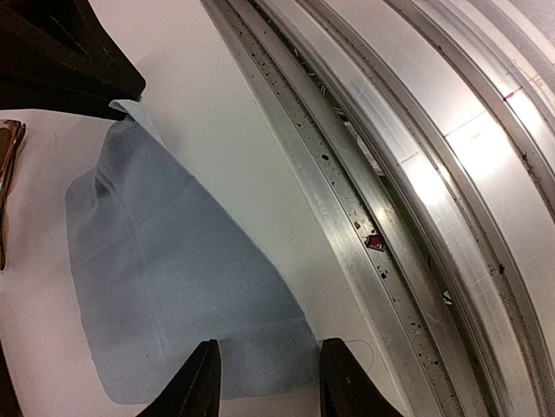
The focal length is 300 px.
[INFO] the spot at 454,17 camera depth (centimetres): 8.3
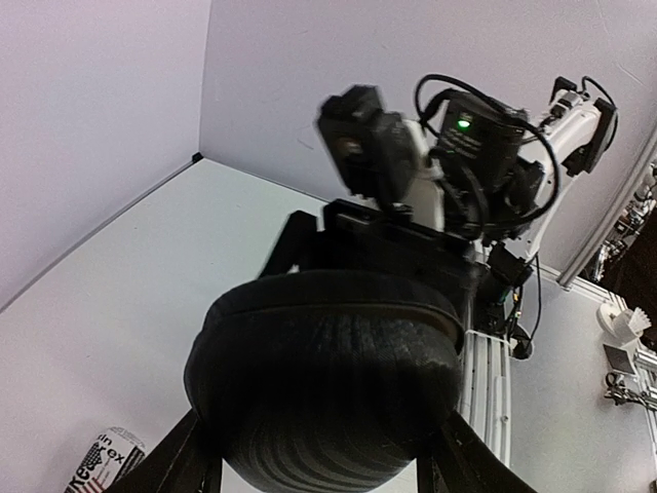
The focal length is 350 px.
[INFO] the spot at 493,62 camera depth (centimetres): 57.8
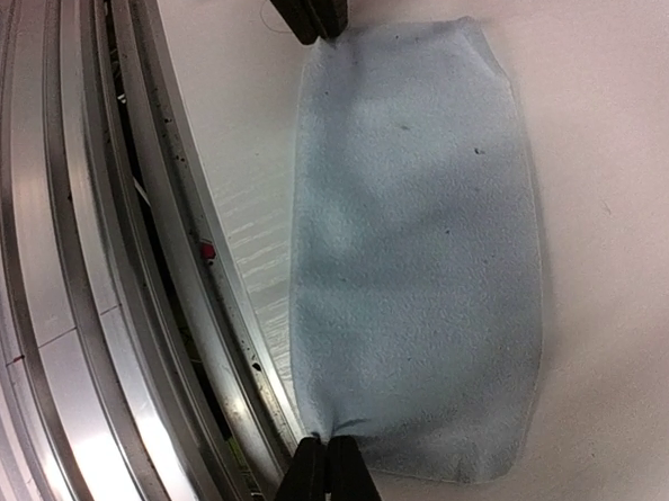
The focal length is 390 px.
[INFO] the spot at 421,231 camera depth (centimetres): 10.1
